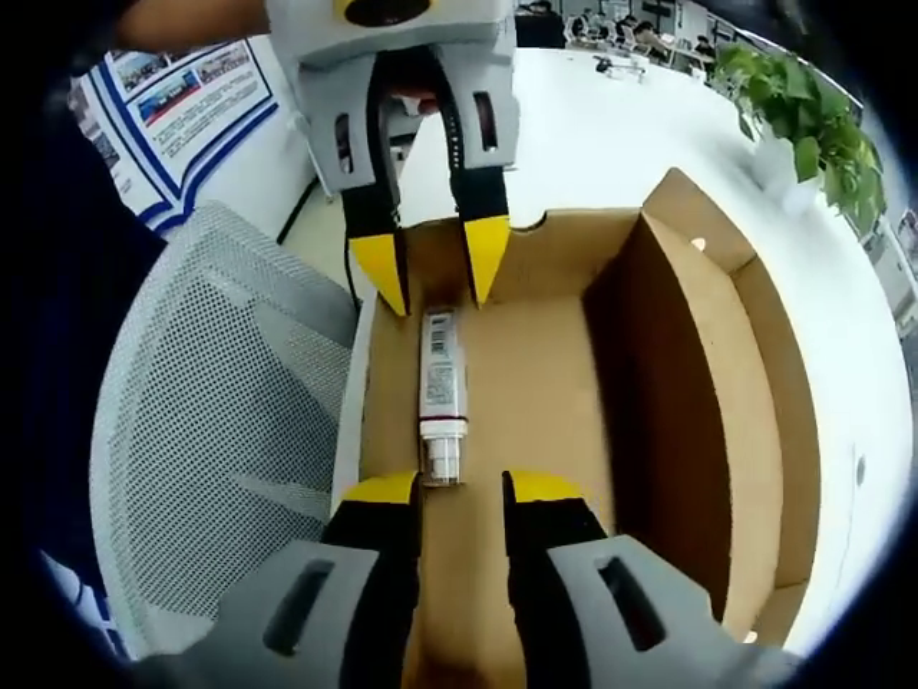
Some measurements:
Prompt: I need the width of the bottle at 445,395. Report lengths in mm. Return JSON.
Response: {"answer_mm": 29}

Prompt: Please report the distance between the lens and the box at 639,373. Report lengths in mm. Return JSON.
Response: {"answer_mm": 166}

